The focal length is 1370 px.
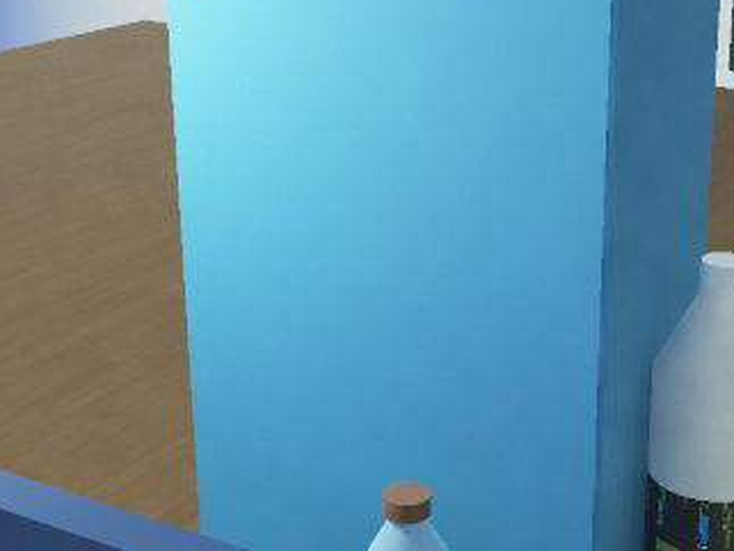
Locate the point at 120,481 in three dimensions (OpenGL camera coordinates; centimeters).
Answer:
(-44.3, -37.1, -255.8)

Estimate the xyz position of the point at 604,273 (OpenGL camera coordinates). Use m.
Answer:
(0.142, 0.001, -0.815)

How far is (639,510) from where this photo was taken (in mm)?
979

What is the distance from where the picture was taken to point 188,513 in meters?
2.44

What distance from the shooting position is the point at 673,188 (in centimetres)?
94.8

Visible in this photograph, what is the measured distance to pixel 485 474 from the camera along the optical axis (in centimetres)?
89.4

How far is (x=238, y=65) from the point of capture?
34.42 inches

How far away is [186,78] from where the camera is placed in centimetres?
89.5

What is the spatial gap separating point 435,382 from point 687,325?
17.3 centimetres

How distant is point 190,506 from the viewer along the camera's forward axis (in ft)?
8.08

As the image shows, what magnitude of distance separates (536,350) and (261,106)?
0.762 feet

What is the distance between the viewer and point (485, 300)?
85.2 centimetres

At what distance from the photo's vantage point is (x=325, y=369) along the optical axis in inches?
36.29

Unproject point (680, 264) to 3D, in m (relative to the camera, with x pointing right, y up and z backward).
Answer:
(0.232, 0.008, -1.002)
